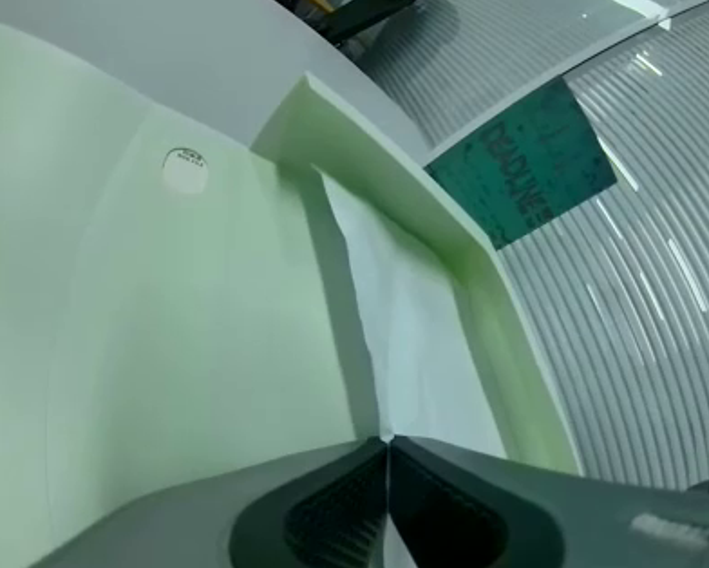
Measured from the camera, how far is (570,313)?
0.42 metres

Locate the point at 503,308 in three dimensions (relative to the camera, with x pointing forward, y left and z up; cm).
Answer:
(20.1, -12.1, -1.9)

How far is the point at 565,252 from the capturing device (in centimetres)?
43.9

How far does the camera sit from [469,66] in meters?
0.68

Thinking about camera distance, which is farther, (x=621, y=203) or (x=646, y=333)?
(x=621, y=203)

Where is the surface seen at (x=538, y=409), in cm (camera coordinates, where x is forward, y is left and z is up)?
(16.2, -13.5, -9.3)

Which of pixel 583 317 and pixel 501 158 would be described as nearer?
pixel 501 158

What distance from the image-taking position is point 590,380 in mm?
367

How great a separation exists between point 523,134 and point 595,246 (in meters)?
0.28

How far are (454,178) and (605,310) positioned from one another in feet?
1.20

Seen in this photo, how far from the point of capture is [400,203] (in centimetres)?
17.6

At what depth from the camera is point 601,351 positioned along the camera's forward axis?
1.192ft

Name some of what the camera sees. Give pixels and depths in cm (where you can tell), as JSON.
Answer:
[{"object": "sheet", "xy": [407, 333]}, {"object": "book", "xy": [527, 169], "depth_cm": 32.5}]

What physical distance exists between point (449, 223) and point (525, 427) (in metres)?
0.17

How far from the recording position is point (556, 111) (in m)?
0.27

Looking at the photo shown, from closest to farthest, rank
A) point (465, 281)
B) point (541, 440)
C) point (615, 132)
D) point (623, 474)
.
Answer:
point (541, 440), point (465, 281), point (623, 474), point (615, 132)

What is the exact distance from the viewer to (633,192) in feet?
1.16

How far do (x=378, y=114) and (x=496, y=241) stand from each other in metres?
0.32
